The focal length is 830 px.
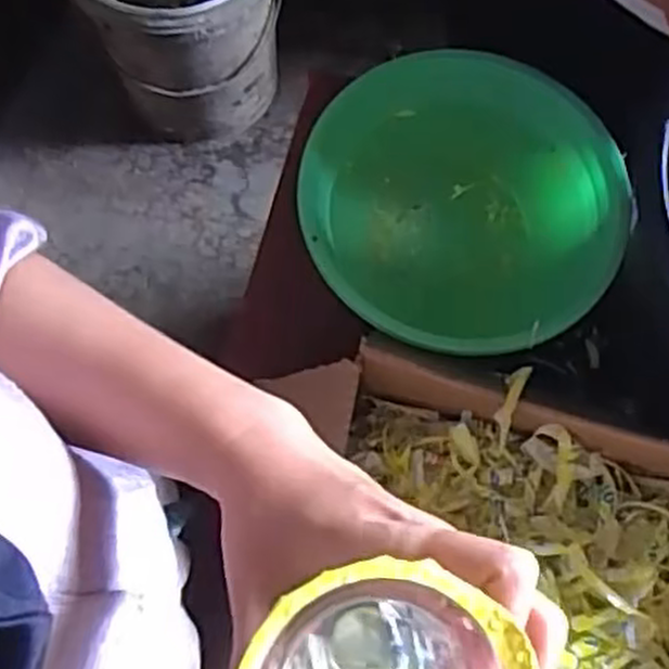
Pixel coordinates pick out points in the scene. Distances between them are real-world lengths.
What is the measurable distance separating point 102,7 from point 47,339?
91.0cm

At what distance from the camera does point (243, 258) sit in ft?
4.67

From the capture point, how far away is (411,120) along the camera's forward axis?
64.8 cm

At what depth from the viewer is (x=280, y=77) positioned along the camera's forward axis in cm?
139.0

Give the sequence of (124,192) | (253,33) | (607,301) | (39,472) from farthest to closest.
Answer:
(124,192) → (253,33) → (607,301) → (39,472)

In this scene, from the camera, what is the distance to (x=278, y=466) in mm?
282

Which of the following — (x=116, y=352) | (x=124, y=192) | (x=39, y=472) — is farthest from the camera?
(x=124, y=192)

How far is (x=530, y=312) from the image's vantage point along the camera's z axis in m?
0.58

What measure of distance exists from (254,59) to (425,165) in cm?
74.5

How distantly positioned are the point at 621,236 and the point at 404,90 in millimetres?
200

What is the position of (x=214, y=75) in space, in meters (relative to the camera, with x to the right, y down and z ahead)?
(-0.183, -0.396, 1.257)

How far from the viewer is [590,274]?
573 mm

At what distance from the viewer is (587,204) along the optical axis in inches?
24.74

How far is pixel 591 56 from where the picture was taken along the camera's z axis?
1.34 metres

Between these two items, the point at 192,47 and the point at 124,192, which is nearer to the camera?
the point at 192,47

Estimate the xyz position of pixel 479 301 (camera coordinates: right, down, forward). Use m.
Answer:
(0.106, -0.024, 0.605)

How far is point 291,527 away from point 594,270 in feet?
1.26

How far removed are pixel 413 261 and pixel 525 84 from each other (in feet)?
0.53

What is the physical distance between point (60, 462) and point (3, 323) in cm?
7.3

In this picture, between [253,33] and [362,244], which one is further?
[253,33]

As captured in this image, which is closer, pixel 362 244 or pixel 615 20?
pixel 362 244

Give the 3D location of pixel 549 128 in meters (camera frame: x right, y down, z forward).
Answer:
(0.167, -0.160, 0.634)

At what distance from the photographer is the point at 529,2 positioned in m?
1.32
